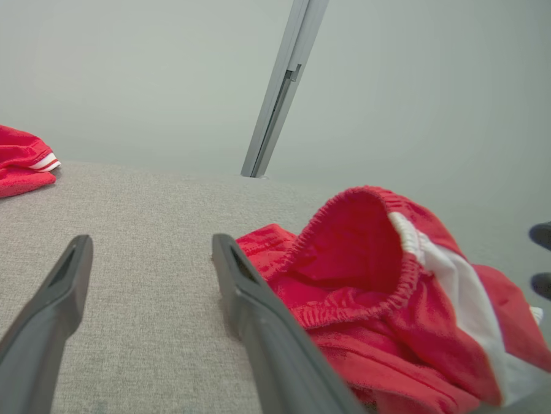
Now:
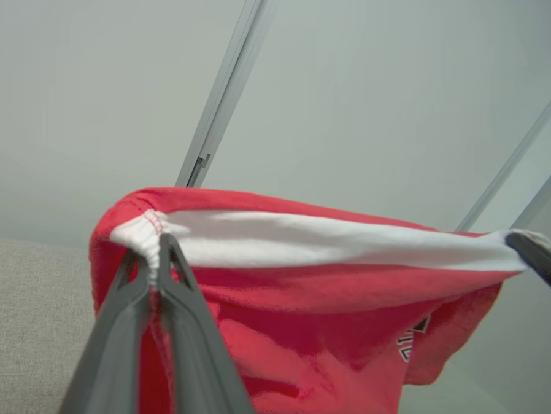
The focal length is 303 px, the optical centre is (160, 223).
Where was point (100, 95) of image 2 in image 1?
[176, 19]
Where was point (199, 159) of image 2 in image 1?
[288, 72]
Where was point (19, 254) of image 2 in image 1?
[120, 170]
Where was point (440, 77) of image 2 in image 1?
out of view
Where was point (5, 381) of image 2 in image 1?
[125, 249]
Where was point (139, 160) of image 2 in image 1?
[221, 84]
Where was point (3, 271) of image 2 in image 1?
[110, 181]
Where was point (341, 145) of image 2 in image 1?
[464, 33]
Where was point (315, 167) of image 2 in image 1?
[430, 66]
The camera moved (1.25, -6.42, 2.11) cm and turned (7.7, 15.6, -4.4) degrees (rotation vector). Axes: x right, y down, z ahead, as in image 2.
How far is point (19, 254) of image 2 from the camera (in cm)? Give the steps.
Same point in image 1: (120, 170)
Lens distortion: small
Without the rotation = (120, 170) rotated by (-7.7, -15.6, 4.4) degrees = (35, 203)
Shift in y = 203 - 254 = -51 px
Pixels from centre = 203 - 223 = -20 px
Depth = (focal length · move down - pixels from centre · move ahead) / shift = (303 · (-6.42) - (-20) · 2.11) / (-51) = (-1945.26 - (-42.2)) / (-51) = -1903.06 / (-51) = 37.3 cm
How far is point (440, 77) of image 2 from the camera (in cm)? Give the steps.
Same point in image 1: out of view, so can't triangulate
Depth by eye ≈ 73.3 cm
